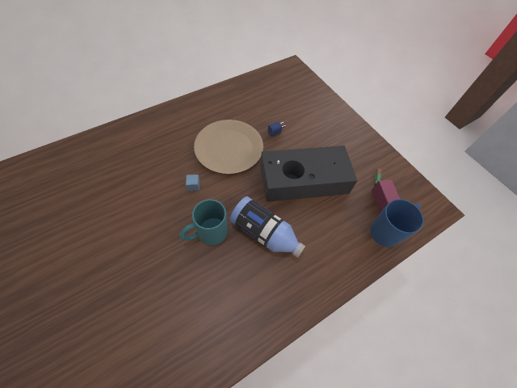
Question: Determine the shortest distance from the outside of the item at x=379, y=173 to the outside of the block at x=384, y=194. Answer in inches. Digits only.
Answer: 0.3

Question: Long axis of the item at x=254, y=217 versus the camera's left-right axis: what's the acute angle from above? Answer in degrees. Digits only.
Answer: 36

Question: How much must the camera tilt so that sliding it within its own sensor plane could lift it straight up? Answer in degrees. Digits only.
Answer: 60

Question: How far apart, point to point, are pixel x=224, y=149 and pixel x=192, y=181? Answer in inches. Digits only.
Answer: 5.5

